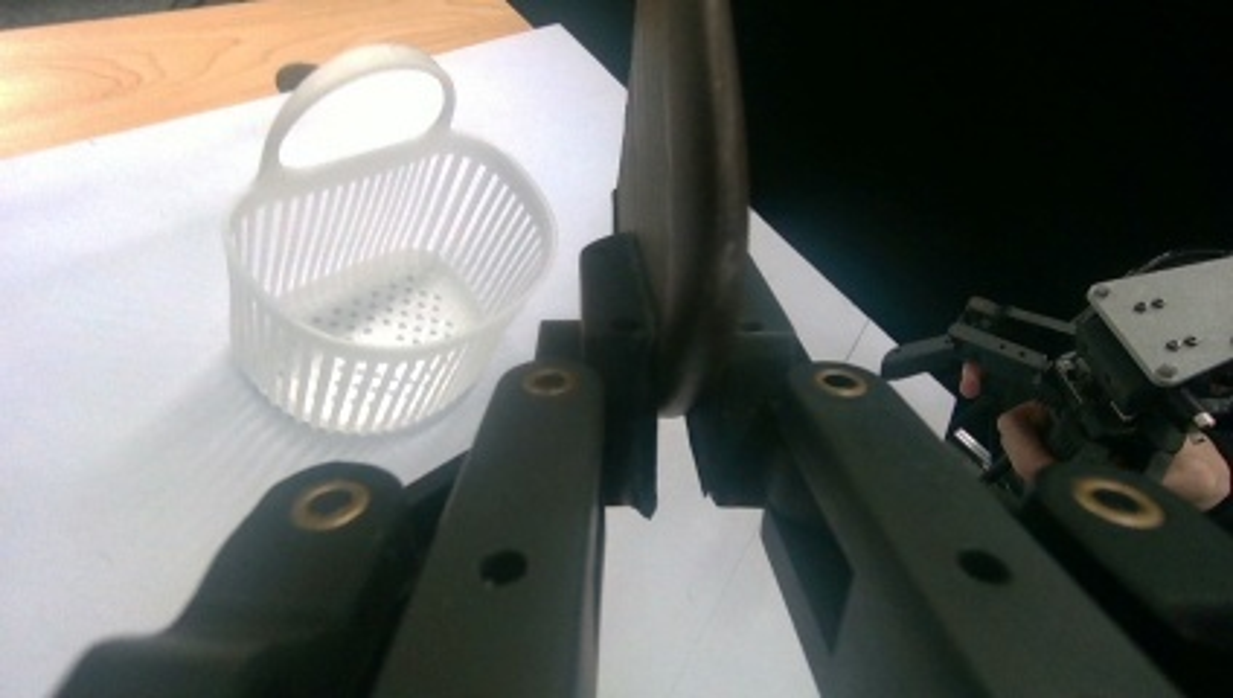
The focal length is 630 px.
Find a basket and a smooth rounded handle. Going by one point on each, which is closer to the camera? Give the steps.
Basket: pixel (388, 242), depth ≈ 33.4 cm
Smooth rounded handle: pixel (373, 59), depth ≈ 22.4 cm
Compare the depths: 22.4 < 33.4
Answer: smooth rounded handle
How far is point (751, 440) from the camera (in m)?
0.09
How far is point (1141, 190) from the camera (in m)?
0.77
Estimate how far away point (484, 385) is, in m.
0.34
